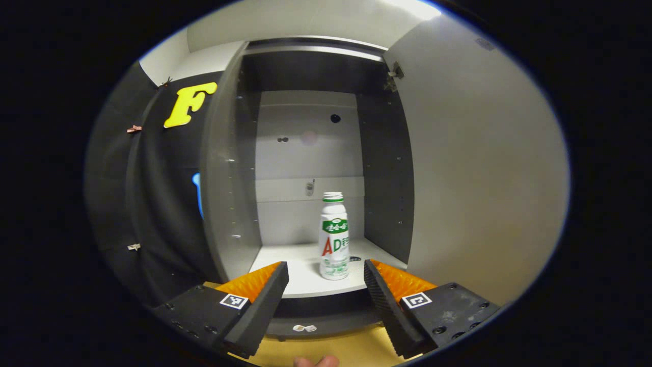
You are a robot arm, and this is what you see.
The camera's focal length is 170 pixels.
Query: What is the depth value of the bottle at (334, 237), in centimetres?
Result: 27.8cm
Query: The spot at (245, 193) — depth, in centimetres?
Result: 37.2cm
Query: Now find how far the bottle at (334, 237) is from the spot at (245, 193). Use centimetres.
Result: 25.0cm
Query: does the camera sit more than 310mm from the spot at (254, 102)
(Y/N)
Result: Y
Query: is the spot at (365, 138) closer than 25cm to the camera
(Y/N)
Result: N
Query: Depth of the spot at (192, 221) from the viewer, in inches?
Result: 21.1in
